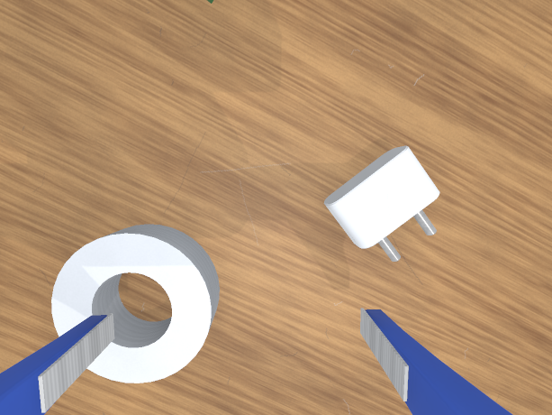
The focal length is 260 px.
Prompt: What's the spatial distance between the plug at x=384, y=199 and the spot at pixel x=460, y=214, in centimeters? A rough figure will do. Leave out the unit.
Response: 5

Prompt: Depth of the plug at x=384, y=199 from the viewer, in centimeters? A rough figure will do. Leave out the unit.
Response: 10

Prompt: Need depth of the spot at pixel x=117, y=113 from the camera. In centimeters, please. A rough figure will do. Leave out the unit.
Response: 11

Prompt: Estimate the distance from the camera to the spot at pixel x=460, y=214. In centimeters, please. A rough figure will do. Leave out the unit.
Response: 12

Prompt: Tell me the distance from the viewpoint to the spot at pixel x=104, y=178. In centimeters, please. A rough figure will do. Leave out the unit.
Response: 11

Prompt: Distance of the spot at pixel x=375, y=262 relative to the spot at pixel x=544, y=316, in centimeters? A rough figure will do. Leave out the unit.
Response: 9

